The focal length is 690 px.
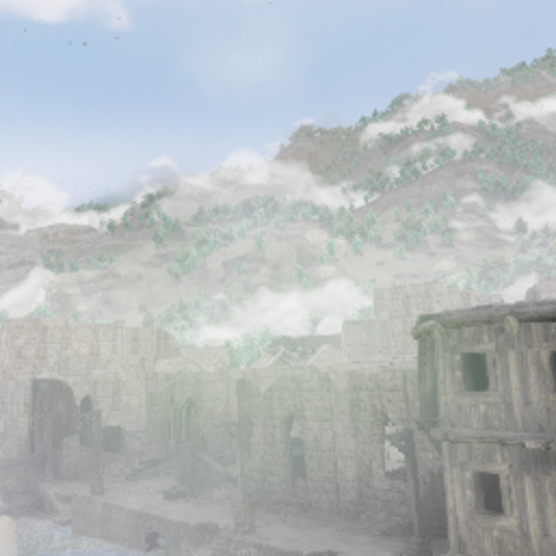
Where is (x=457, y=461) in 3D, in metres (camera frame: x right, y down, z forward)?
(4.43, 4.34, 18.92)

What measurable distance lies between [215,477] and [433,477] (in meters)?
16.8

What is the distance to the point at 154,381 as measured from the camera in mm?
78274

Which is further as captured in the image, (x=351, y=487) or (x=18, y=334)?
(x=18, y=334)

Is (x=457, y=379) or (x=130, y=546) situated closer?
(x=457, y=379)

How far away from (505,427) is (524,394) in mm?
956

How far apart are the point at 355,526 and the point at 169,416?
27629 millimetres

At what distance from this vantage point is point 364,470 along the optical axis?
118ft

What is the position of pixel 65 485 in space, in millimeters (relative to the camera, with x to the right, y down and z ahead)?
(-15283, 14160, 53236)

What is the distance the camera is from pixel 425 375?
73.8ft

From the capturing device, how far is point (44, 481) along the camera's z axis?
54786mm

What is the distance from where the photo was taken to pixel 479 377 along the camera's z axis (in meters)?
20.3

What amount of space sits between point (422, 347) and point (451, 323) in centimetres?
352

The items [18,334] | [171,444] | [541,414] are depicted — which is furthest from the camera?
[18,334]

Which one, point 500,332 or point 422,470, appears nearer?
point 500,332

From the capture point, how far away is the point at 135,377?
3152 inches

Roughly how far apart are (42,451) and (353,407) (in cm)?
3558

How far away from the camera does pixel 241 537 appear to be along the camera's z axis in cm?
3371

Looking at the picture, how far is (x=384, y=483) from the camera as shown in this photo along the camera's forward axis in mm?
35184

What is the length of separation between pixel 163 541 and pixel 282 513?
22.9 ft

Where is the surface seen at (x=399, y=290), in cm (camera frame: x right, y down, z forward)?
(1000, 58, 5991)

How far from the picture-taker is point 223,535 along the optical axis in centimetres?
3447

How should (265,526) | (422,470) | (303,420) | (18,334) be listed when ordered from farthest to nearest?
(18,334) → (303,420) → (265,526) → (422,470)
